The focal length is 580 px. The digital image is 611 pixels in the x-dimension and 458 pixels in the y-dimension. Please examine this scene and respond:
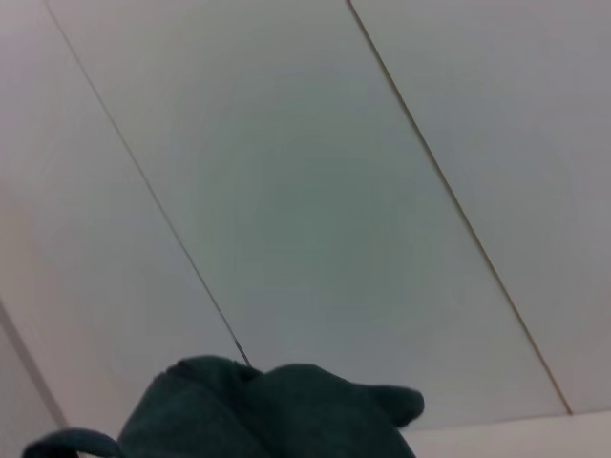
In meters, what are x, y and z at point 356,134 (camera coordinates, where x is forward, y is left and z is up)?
(0.498, -0.039, 0.084)

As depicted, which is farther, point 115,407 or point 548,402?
point 115,407

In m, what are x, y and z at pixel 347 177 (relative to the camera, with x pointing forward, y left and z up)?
(0.520, -0.033, 0.048)

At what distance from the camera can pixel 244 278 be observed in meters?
0.658

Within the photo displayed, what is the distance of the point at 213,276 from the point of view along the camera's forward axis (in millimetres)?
693

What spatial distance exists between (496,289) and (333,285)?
167mm

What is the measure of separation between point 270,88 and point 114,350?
0.575 meters

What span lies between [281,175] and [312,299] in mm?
135

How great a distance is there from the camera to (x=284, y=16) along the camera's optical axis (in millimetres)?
502

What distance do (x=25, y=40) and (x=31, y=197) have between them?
25.6cm

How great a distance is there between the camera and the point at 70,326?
3.285 feet

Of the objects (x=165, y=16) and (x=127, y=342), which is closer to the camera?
(x=165, y=16)

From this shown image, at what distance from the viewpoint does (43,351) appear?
112.7 cm

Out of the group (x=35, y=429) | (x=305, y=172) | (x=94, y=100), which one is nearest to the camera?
(x=305, y=172)

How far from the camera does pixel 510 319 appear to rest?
1.551 ft

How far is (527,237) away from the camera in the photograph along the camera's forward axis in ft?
1.440

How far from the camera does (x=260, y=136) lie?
1.861ft

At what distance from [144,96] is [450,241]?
1.260 feet

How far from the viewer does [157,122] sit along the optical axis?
65.7 cm

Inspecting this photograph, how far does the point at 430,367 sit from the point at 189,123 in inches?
13.90

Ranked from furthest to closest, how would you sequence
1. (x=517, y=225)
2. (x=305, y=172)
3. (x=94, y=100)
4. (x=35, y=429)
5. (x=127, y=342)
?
1. (x=35, y=429)
2. (x=127, y=342)
3. (x=94, y=100)
4. (x=305, y=172)
5. (x=517, y=225)

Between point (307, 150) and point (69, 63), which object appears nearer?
point (307, 150)

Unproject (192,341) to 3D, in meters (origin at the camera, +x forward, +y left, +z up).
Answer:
(0.772, 0.159, -0.147)
